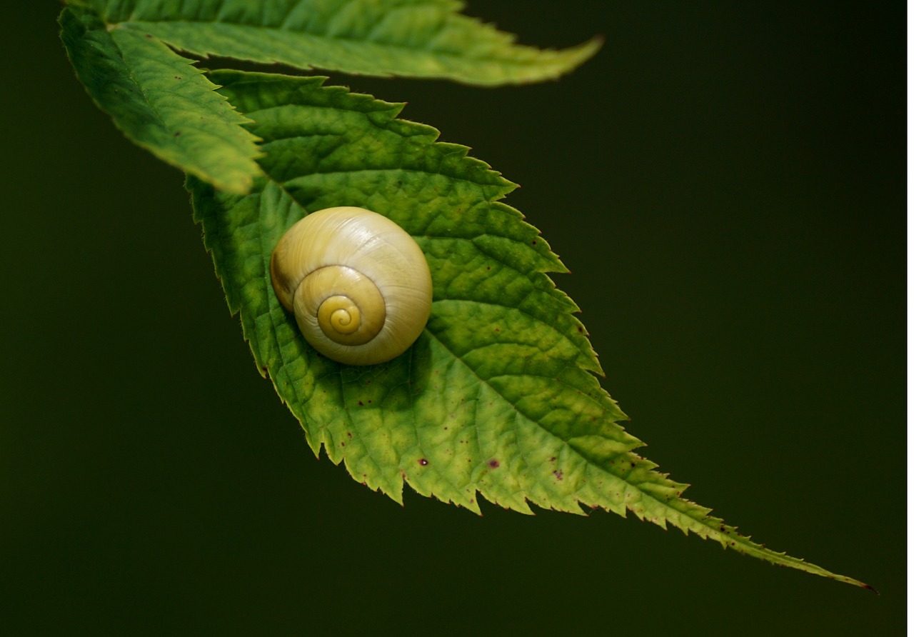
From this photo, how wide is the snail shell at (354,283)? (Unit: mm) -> 20
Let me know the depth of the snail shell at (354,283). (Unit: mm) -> 124
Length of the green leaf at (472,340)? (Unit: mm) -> 94
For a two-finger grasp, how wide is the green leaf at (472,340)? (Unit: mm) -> 36
